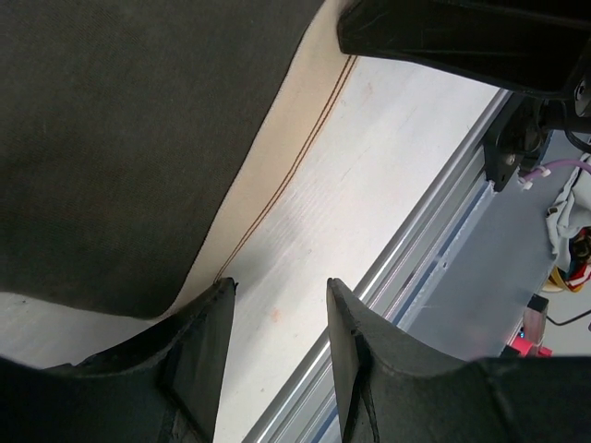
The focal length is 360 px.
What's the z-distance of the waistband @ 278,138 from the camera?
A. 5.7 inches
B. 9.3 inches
A
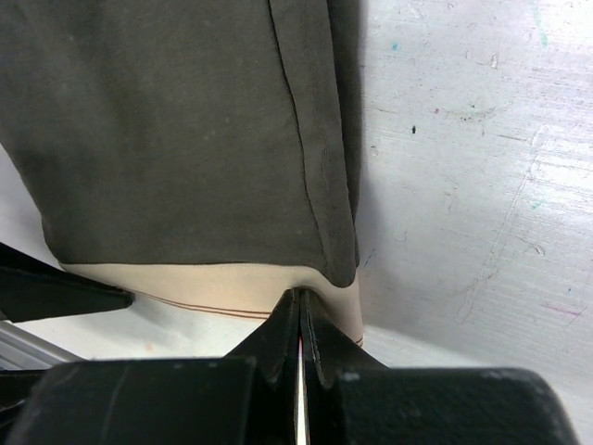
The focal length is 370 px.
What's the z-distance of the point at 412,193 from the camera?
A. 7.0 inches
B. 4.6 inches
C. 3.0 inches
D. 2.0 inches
B
